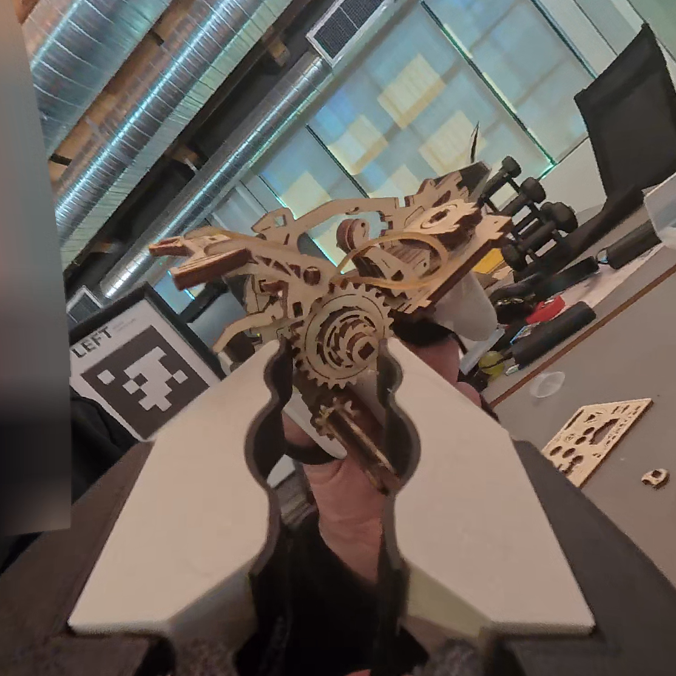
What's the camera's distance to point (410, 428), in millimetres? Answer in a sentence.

The depth of point (410, 428) is 97 millimetres.

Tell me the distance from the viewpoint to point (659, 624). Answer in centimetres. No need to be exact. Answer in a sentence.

Looking through the camera, point (659, 624) is about 6 centimetres away.

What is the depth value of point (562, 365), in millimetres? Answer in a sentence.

The distance between the lens and point (562, 365) is 676 millimetres.

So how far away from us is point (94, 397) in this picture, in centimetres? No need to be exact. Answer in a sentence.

The distance from the camera to point (94, 397) is 79 centimetres.

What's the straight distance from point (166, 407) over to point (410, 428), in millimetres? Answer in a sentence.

Point (166, 407) and point (410, 428) sit about 814 millimetres from each other.

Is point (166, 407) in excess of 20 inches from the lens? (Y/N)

Y

